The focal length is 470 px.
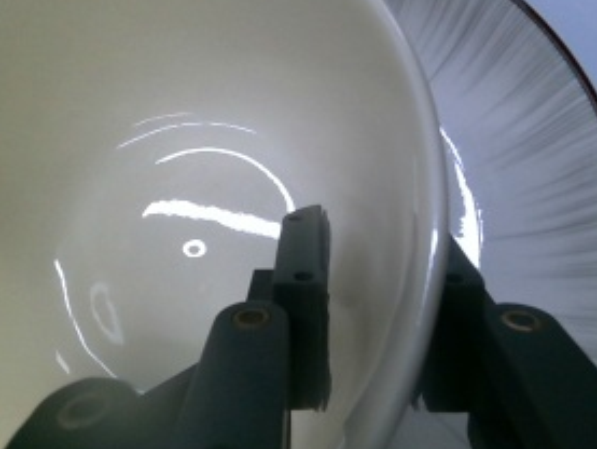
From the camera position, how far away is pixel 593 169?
0.331 ft

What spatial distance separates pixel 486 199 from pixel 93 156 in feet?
0.404

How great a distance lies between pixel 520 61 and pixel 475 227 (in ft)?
0.141

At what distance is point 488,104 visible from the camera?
120 millimetres

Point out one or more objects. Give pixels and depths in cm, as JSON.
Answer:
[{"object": "streaked plate", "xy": [539, 175], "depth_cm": 11.2}, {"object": "bowl", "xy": [130, 175], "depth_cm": 15.8}]

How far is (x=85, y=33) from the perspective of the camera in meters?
0.129

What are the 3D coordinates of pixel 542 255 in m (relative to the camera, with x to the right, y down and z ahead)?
(0.059, 0.008, 0.111)

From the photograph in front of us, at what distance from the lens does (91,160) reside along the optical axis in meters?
0.157

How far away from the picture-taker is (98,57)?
0.446 feet

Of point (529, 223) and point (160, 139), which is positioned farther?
point (160, 139)

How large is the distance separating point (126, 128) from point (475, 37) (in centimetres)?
10.9

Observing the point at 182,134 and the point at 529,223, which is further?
the point at 182,134

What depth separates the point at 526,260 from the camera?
4.47 inches

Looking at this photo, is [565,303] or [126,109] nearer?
[565,303]

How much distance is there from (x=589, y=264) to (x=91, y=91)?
143 millimetres

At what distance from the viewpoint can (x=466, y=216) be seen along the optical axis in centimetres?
12.5

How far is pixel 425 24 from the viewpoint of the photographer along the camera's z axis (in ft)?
0.409

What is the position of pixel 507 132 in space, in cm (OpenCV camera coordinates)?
(5.4, -2.3, 11.7)
